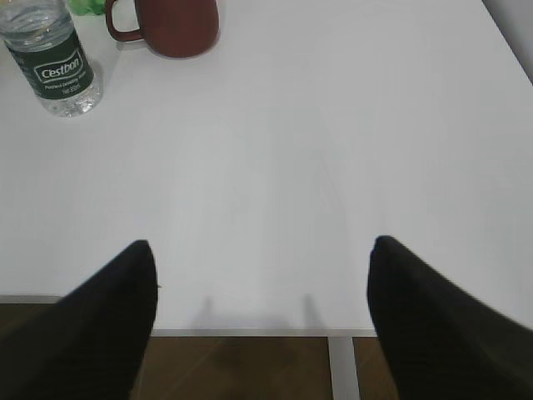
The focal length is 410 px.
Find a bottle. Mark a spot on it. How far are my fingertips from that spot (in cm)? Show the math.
Where the fingertips would meet: at (264, 270), depth ≈ 12.1 cm
Bottle: at (37, 32), depth ≈ 33.9 cm
Forward = object depth − fingertip depth = 33.9 − 12.1 = 21.8 cm
Right of the fingertips ≈ -18.8 cm
Down from the fingertips ≈ -15.0 cm
Straight-line distance = √(forward² + right² + down²) = √(21.8² + (-18.8)² + (-15.0)²) = 32.5 cm
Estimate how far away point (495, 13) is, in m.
0.51
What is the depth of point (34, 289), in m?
0.31
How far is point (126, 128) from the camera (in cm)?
40.2
